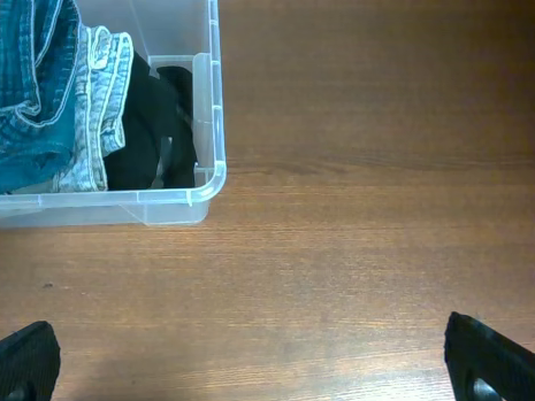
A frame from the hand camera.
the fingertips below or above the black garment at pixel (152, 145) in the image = below
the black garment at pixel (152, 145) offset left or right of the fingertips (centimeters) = 8.6 to the left
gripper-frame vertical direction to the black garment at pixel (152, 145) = down
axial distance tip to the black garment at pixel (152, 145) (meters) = 0.297
